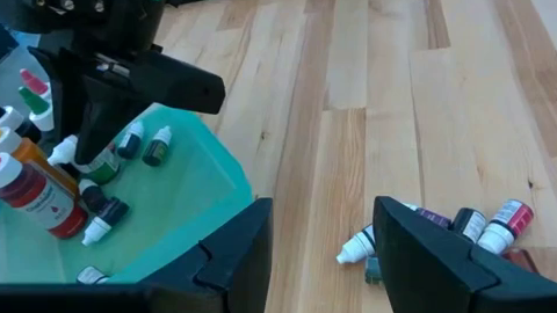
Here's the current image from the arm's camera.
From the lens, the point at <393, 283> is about 3.5 in away.
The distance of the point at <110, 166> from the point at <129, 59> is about 6.7 in.
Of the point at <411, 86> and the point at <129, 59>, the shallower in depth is the point at <129, 59>.
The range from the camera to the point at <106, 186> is 15.6 in.
